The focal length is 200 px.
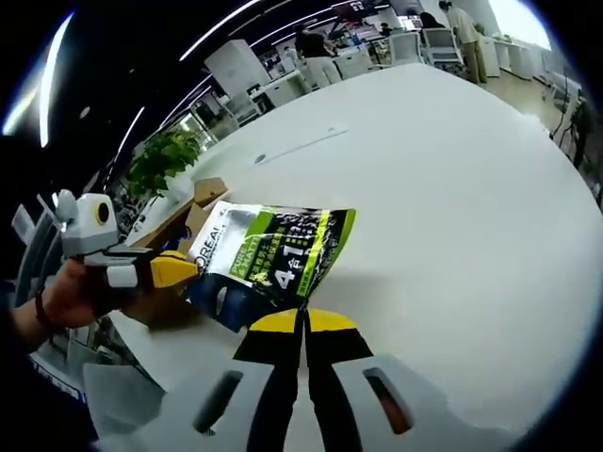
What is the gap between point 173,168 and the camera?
24.42 inches

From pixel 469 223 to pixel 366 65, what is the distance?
113.95 inches

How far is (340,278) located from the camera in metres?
0.21

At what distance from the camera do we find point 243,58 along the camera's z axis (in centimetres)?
373.2

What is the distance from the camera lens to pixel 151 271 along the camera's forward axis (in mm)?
143

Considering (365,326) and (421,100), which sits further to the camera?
(421,100)

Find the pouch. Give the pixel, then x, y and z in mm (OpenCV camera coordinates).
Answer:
(268, 259), at (-27, 30, 156)

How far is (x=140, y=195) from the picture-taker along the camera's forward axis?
603 mm

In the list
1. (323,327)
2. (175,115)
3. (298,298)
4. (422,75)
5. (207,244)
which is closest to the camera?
(323,327)

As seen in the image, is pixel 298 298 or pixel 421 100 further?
pixel 421 100

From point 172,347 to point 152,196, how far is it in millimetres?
642

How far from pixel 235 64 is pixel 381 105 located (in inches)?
218.08

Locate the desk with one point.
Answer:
[452,188]

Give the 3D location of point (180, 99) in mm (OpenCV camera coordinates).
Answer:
(-3689, -3724, 4305)

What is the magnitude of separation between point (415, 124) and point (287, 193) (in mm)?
285

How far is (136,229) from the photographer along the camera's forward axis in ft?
3.26

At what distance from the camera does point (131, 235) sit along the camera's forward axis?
1082 mm

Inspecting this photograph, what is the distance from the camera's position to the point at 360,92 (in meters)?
0.54

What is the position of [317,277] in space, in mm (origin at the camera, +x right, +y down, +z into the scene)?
(10, 39, 136)
